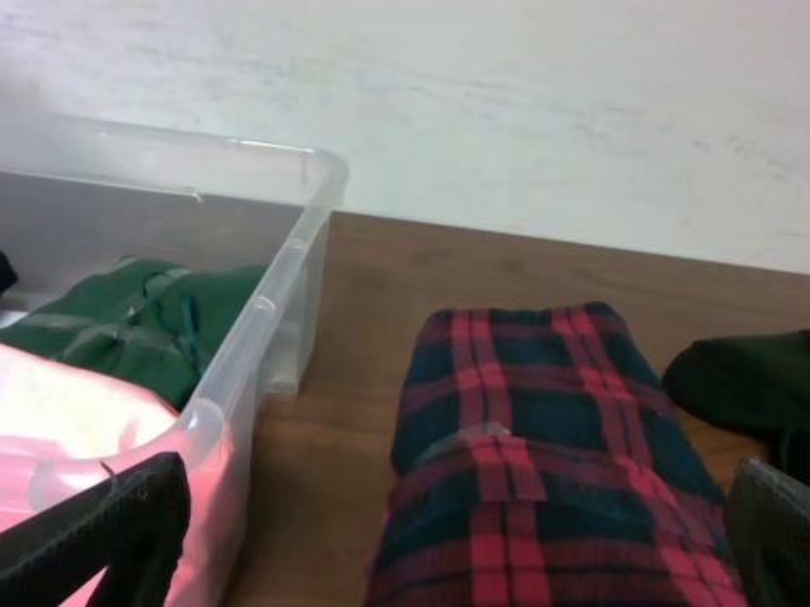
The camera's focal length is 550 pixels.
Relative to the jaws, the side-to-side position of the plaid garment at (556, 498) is 4 cm to the right.
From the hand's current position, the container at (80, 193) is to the left.
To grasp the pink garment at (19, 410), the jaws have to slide left.
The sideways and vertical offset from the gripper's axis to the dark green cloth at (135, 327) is 17 cm to the left and 6 cm down.
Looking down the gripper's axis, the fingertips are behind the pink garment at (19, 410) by 9 cm.
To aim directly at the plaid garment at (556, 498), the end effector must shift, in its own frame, down.
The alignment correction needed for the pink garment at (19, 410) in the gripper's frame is 16 cm to the left and 5 cm down.
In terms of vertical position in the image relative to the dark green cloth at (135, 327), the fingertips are further down.
